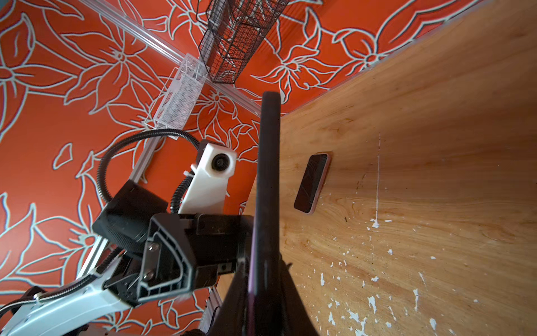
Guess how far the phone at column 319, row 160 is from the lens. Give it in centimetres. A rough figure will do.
49 centimetres
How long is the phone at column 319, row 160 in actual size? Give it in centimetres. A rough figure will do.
15 centimetres
